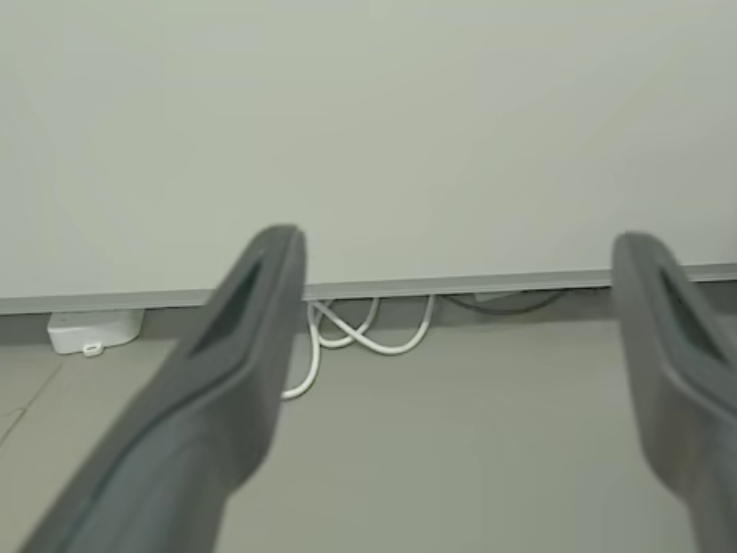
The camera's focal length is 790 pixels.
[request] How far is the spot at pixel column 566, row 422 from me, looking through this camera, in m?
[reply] around 0.714 metres
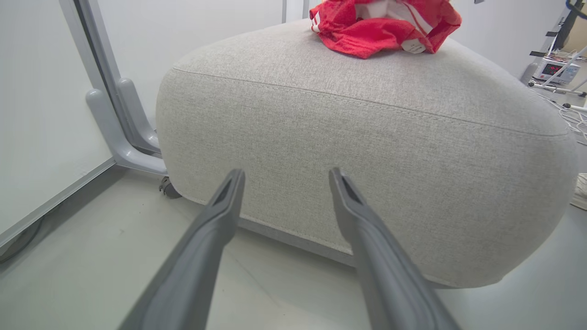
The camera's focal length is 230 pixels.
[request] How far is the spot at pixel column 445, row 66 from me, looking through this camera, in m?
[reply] around 0.271 metres
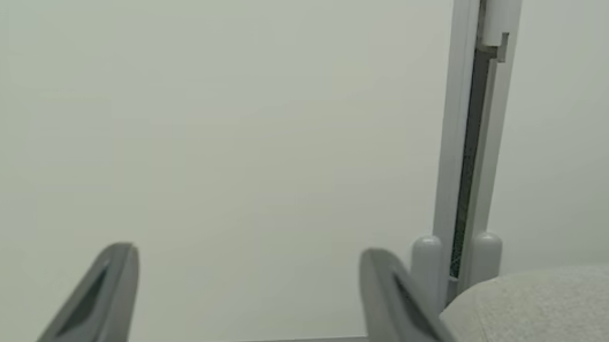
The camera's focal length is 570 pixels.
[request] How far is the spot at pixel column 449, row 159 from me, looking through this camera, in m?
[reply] around 0.743 metres
